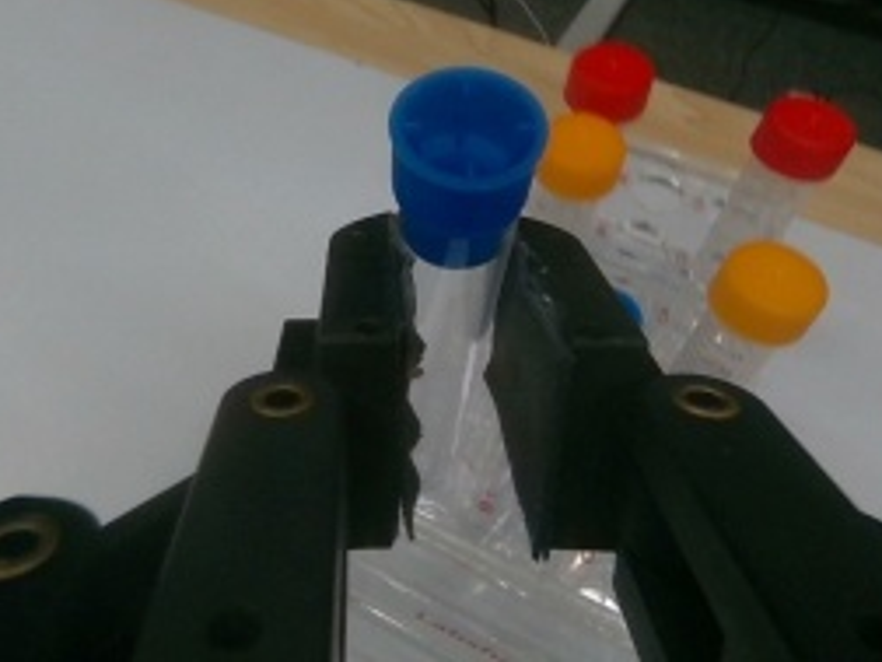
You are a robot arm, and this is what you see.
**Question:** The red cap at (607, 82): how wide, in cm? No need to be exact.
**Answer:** 2cm.

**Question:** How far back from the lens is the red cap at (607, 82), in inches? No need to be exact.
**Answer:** 7in.

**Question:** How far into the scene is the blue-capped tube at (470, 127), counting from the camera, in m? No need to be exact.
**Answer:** 0.07m.

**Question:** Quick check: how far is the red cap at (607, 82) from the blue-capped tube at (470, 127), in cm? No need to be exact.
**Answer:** 13cm.

